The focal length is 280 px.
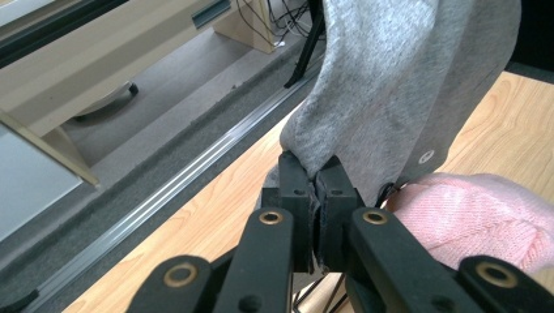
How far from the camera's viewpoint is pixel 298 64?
1401mm

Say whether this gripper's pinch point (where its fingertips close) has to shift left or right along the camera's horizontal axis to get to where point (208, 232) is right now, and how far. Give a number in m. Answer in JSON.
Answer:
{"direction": "left", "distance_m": 0.104}

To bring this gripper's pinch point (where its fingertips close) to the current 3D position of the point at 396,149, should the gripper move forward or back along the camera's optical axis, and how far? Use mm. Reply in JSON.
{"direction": "forward", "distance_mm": 42}

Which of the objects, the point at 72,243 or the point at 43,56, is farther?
the point at 72,243

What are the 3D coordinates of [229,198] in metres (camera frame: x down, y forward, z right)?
(0.061, 0.412, -0.070)

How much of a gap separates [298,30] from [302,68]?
0.45 meters

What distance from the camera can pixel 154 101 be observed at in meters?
1.57

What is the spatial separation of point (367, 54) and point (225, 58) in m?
1.73

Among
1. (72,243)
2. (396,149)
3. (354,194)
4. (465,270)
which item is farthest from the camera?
(72,243)

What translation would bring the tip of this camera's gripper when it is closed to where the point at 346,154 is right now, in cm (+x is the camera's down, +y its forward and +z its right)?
(-0.8, 1.1, 2.1)

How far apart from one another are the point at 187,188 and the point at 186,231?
825 mm

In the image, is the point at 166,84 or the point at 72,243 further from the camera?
the point at 166,84

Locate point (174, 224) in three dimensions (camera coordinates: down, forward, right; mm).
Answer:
(98, 403, -147)

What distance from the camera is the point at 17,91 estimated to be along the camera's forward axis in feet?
3.10

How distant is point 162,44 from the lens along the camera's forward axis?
1.20 meters

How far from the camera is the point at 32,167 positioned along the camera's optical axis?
1055 millimetres

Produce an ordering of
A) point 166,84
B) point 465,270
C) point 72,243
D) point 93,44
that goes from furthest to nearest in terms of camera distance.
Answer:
point 166,84 → point 72,243 → point 93,44 → point 465,270

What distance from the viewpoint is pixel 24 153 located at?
39.93 inches

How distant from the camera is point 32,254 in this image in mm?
1128

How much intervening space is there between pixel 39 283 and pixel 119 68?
2.844ft

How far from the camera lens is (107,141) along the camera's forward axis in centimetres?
144.7

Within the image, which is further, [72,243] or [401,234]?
[72,243]

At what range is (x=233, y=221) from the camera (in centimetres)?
38.8

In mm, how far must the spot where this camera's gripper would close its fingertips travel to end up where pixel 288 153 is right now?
10

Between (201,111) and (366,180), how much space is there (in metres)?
1.38

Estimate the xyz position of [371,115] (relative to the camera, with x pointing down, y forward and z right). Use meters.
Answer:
(-0.017, 0.115, 0.038)

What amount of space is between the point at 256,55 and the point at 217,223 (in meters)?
1.43
